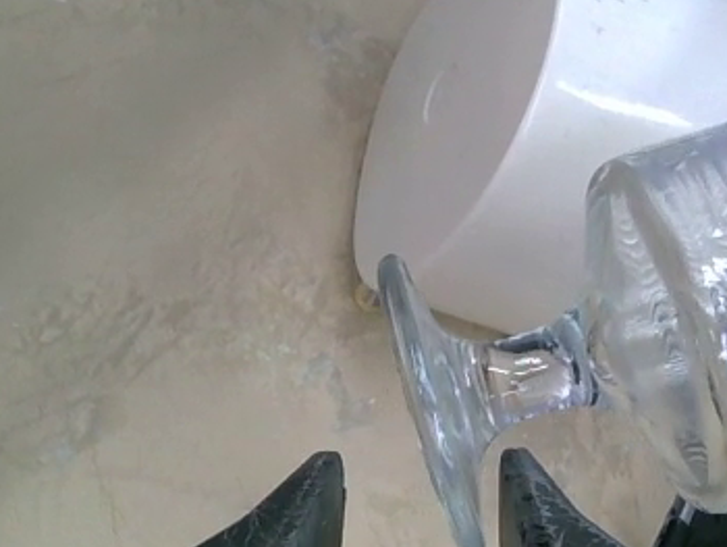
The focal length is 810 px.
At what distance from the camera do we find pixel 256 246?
0.54 m

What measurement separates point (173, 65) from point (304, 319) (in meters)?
0.19

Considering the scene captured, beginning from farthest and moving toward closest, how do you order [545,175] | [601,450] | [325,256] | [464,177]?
[601,450]
[325,256]
[464,177]
[545,175]

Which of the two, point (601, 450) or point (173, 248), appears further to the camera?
point (601, 450)

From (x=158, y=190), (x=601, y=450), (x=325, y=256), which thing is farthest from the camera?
(x=601, y=450)

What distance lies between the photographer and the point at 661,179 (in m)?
0.12

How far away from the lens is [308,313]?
53.4 cm

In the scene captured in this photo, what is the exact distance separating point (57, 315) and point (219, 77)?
0.20m

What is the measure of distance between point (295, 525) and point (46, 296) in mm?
401

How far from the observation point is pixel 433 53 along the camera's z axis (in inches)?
20.10

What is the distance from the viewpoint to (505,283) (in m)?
0.42

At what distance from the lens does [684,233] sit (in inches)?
4.61

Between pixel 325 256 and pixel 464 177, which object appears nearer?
pixel 464 177

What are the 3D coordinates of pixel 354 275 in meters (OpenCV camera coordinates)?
(-0.005, 0.002, 0.559)

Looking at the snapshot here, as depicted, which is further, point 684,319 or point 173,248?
point 173,248

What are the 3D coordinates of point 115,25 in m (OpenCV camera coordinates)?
(-0.157, -0.157, 0.551)

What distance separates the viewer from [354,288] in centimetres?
55.2

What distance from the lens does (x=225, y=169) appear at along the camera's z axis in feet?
1.79

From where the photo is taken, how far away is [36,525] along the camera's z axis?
42.4cm

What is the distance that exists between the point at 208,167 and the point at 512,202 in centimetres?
23.7

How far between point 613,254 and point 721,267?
0.02m

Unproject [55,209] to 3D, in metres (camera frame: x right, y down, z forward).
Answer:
(-0.175, -0.036, 0.489)

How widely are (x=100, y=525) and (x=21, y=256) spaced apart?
0.503 ft
